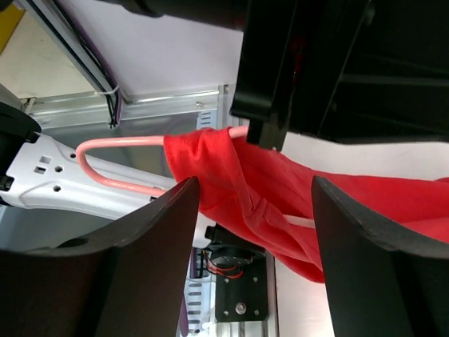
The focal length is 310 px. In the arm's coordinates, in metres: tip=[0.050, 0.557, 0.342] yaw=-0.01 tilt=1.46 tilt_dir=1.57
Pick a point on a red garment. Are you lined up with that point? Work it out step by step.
Red garment: at (233, 201)
Where the gripper would land if lowered vertically: (285, 294)
Gap right in the picture ≈ -0.011 m
Gap up in the picture ≈ -0.004 m
Picture right, in the arm's axes = (cos(yaw), sin(yaw)) = (cos(-0.01), sin(-0.01)) = (1.000, -0.010)
Picture up, in the arm's axes = (-sin(yaw), cos(yaw)) = (0.010, 1.000)
Move = gap right × picture right + gap up × picture up = -0.011 × (1.000, -0.010) + (-0.004) × (0.010, 1.000) = (-0.011, -0.004) m
Goal = tip + move = (0.050, 0.557) + (-0.011, -0.004) = (0.039, 0.553) m
Length of the move = √((-0.011)² + (-0.004)²) = 0.012 m
Lined up (within 0.02 m)? 0.012 < 0.02, so yes
